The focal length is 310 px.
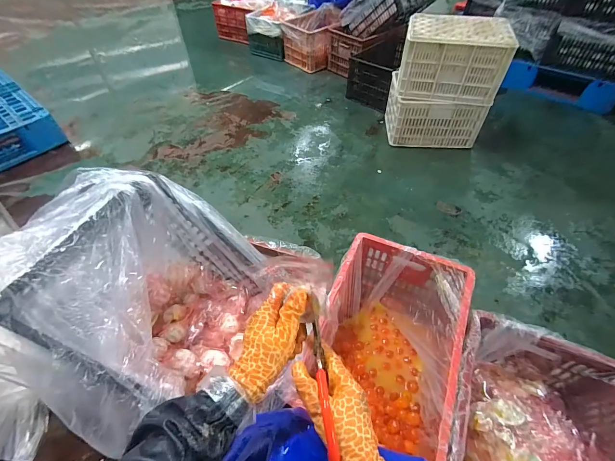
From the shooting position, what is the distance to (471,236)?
114.3cm

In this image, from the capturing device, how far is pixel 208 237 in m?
0.631

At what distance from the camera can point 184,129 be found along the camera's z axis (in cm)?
162.7

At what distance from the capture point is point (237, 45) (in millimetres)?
2338

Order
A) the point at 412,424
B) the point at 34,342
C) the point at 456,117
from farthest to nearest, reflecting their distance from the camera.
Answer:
the point at 456,117 → the point at 412,424 → the point at 34,342

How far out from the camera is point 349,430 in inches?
13.15

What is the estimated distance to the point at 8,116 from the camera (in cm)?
145.0

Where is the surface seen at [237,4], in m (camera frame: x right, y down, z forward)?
(-0.501, -1.611, 2.188)

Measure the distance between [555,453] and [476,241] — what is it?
0.693 m

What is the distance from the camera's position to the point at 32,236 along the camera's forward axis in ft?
1.503

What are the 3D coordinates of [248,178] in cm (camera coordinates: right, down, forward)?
(-26.5, -23.6, 138.2)

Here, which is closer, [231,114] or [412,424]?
[412,424]

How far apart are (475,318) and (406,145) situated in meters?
1.001

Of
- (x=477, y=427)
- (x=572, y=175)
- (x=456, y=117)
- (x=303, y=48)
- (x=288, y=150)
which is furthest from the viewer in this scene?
(x=303, y=48)

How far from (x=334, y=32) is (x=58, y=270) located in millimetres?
1936

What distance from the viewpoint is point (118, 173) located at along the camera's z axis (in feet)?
1.838

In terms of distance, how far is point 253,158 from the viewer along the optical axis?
1.472 metres

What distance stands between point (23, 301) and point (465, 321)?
2.579 feet

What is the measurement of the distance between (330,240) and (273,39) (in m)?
1.615

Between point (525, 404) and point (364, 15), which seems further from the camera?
point (364, 15)

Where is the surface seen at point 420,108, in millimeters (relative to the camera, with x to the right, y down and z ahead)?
(487, -531, 1338)

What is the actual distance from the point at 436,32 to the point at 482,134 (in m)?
0.994

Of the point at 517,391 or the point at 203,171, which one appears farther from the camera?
the point at 203,171
